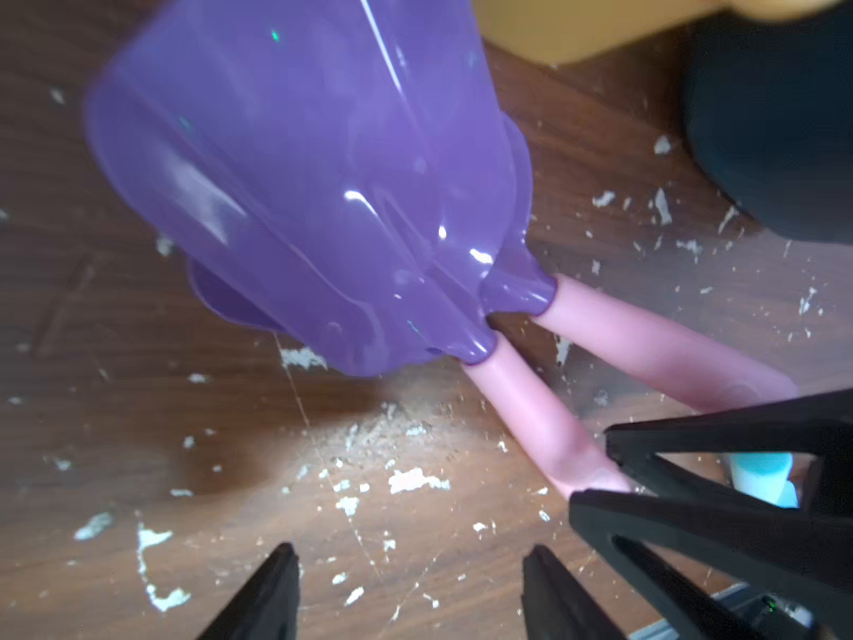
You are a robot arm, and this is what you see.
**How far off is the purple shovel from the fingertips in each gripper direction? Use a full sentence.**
In gripper coordinates, the offset from the fingertips to the purple shovel is 23mm left, 89mm up and 29mm forward.

